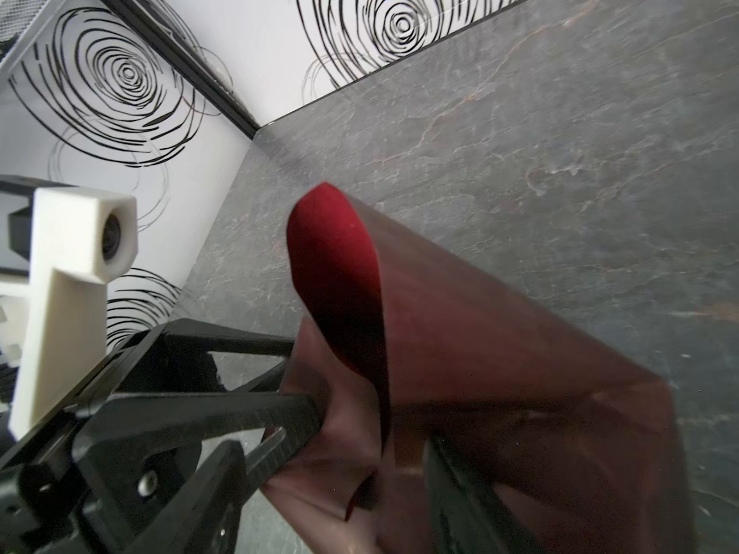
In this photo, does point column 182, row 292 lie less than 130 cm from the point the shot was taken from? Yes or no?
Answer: Yes.
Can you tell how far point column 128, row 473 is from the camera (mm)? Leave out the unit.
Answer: 94
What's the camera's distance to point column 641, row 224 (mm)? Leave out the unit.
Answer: 219
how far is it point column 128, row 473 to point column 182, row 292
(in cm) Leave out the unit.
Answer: 57.2
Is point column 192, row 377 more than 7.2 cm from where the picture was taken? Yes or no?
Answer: Yes.
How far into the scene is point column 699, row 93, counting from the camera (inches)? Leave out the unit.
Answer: 9.2
